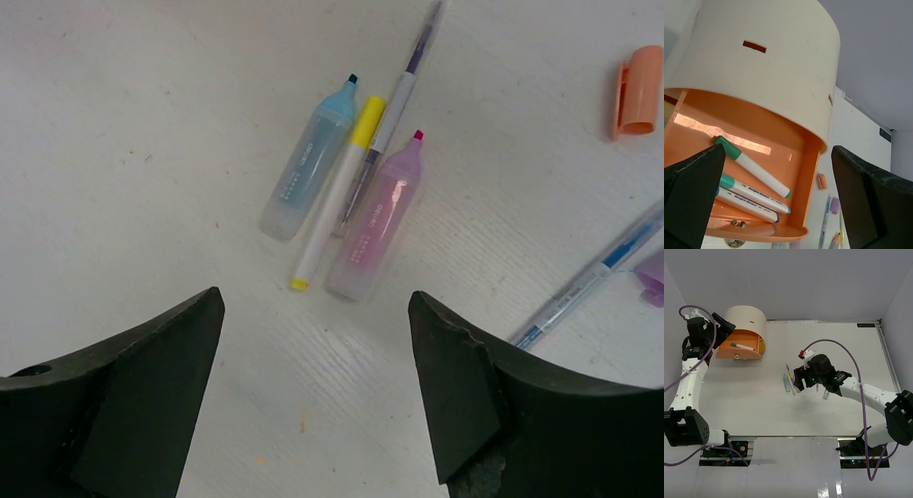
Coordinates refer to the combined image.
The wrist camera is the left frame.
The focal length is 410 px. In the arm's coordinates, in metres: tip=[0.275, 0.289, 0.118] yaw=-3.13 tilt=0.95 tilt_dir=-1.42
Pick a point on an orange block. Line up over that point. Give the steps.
Orange block: at (634, 92)
Going straight down, the gripper lands at: (350, 292)
Offset right in the image ≈ 0.147 m
Offset up in the image ≈ 0.103 m
Image right, in the arm's axes = (cos(yaw), sin(yaw)) = (cos(-3.13), sin(-3.13)) = (-1.000, -0.012)
Image up, in the arm's axes = (-sin(yaw), cos(yaw)) = (0.012, -1.000)
Move = offset right · image right + offset up · image up = 0.147 · (-1.000, -0.012) + 0.103 · (0.012, -1.000) = (-0.146, -0.105) m
New position = tip + move = (0.275, 0.289) + (-0.146, -0.105) = (0.129, 0.184) m
Length of the move = √((-0.146)² + (-0.105)²) = 0.180 m
Lined up to begin with (within 0.02 m)? 0.180 ≥ 0.02, so no
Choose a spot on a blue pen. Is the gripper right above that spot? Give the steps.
Blue pen: at (591, 282)
Going straight down, the gripper lands at: (350, 292)
Offset right in the image ≈ 0.131 m
Offset up in the image ≈ 0.007 m
Image right, in the arm's axes = (cos(yaw), sin(yaw)) = (cos(-3.13), sin(-3.13)) = (-1.000, -0.012)
Image up, in the arm's axes = (-sin(yaw), cos(yaw)) = (0.012, -1.000)
Move = offset right · image right + offset up · image up = 0.131 · (-1.000, -0.012) + 0.007 · (0.012, -1.000) = (-0.131, -0.009) m
New position = tip + move = (0.275, 0.289) + (-0.131, -0.009) = (0.144, 0.280) m
Length of the move = √((-0.131)² + (-0.009)²) = 0.131 m
Lined up (within 0.02 m)? 0.131 ≥ 0.02, so no
